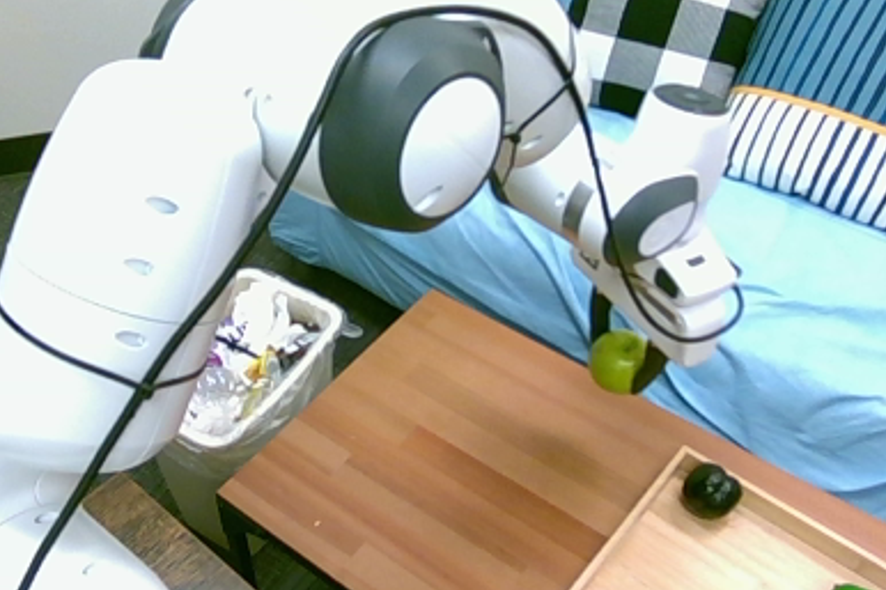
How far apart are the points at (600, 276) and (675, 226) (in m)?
0.204
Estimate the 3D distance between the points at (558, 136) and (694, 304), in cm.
34.6
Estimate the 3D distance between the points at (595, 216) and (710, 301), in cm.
17.6
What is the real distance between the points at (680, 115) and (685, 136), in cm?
1.8
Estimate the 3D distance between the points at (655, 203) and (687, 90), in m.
0.122
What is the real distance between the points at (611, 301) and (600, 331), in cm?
4.8
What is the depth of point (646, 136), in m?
0.783
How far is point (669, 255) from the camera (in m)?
0.865
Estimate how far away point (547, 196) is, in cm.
80.9
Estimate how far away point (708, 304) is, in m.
0.868
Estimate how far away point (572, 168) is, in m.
0.793
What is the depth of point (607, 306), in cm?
101.1
